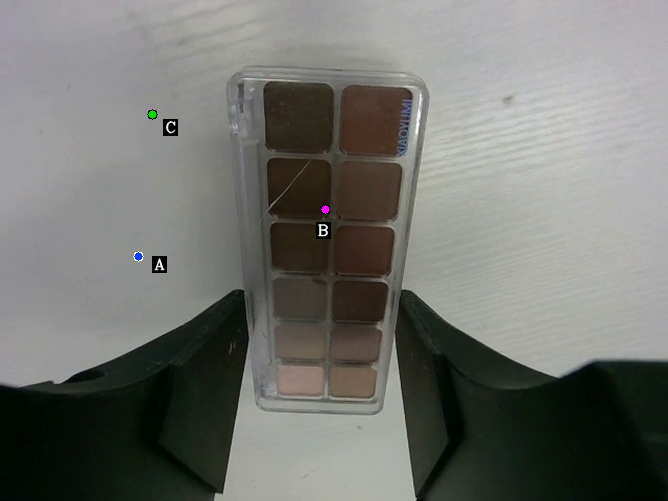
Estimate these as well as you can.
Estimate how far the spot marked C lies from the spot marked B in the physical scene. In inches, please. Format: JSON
{"estimate_in": 2.5}
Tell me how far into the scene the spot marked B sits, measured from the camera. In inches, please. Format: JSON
{"estimate_in": 4.8}
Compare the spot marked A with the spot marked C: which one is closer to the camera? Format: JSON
{"estimate": "spot marked C"}
